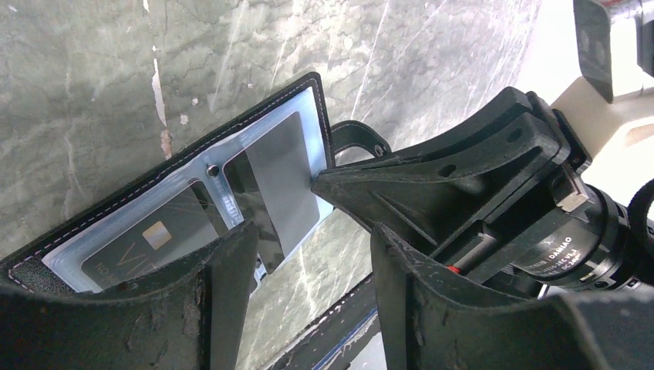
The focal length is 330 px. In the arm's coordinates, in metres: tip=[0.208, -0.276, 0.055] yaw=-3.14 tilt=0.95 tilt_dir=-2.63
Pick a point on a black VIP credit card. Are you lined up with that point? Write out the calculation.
Black VIP credit card: at (183, 227)
Spot straight below the gripper: (253, 196)
Error right in the image ≈ -0.039 m
Error up in the image ≈ 0.001 m
Image right, in the arm's axes = (cos(yaw), sin(yaw)) = (cos(-3.14), sin(-3.14)) = (-1.000, -0.002)
Image up, in the arm's axes = (-sin(yaw), cos(yaw)) = (0.002, -1.000)
Move = error right * image right + error up * image up = -0.039 * (-1.000, -0.002) + 0.001 * (0.002, -1.000) = (0.039, -0.001) m
Goal = tip + move = (0.208, -0.276) + (0.039, -0.001) = (0.247, -0.277) m
Length of the move = sqrt(0.039^2 + (-0.001)^2) = 0.039 m
Lined up (within 0.02 m)? 0.039 >= 0.02, so no
